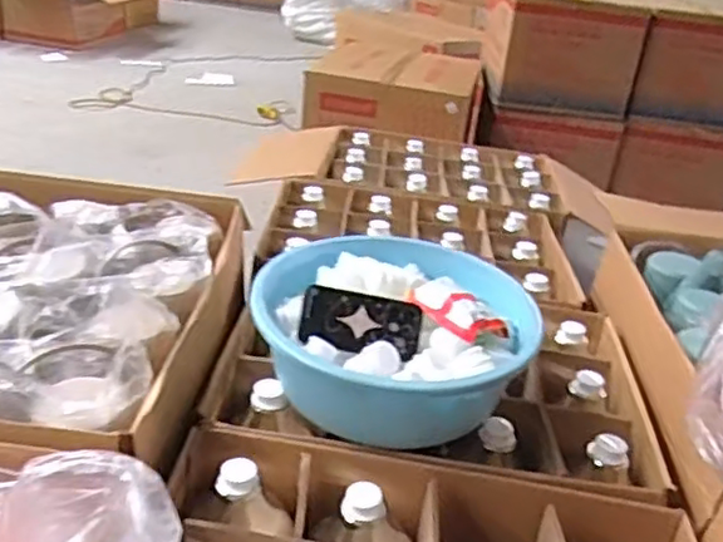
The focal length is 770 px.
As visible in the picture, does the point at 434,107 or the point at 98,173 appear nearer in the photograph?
the point at 434,107

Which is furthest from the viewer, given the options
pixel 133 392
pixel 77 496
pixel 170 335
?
pixel 170 335

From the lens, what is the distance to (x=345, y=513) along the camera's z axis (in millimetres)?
842

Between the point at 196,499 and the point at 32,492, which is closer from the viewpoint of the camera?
the point at 32,492

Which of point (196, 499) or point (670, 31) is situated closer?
point (196, 499)

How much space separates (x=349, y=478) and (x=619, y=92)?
6.004 ft

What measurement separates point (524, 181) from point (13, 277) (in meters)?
1.191

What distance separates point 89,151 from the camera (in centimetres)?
268.5

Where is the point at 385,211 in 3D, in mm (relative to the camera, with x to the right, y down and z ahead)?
(50, -122, 1580)

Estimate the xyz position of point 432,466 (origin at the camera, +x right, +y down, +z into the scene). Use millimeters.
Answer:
(82, 226, 897)

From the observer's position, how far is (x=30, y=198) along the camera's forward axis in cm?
132.1

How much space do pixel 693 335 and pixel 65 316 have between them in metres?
0.870

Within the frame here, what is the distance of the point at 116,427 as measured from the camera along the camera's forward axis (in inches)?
32.00

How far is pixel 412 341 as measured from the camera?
95.1cm

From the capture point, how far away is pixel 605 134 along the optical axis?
2.425 m

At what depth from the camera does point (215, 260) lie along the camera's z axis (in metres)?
1.193

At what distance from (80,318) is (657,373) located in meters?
0.802

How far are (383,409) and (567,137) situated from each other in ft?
5.763

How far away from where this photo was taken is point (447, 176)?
1833 millimetres

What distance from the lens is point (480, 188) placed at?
5.757ft

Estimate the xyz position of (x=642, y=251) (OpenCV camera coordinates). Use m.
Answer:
(0.518, -0.036, 1.427)

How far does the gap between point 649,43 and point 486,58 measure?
0.540m

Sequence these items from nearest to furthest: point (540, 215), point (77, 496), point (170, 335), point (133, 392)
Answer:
1. point (77, 496)
2. point (133, 392)
3. point (170, 335)
4. point (540, 215)
